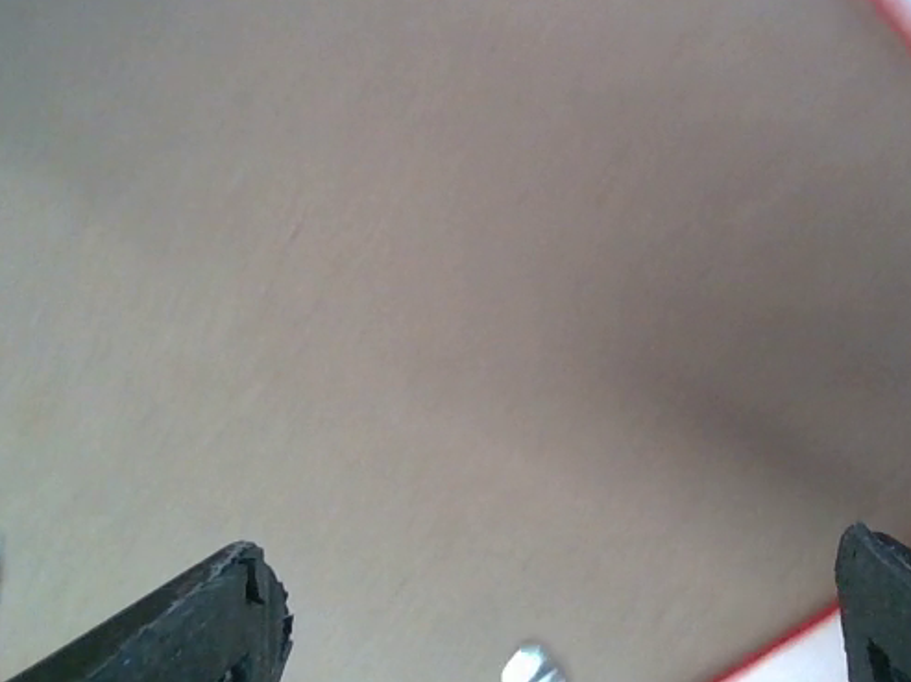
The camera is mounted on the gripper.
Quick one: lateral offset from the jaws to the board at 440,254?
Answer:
Roughly 1.2 in to the left for the board at 440,254.
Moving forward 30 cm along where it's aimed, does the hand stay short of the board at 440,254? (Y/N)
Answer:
N
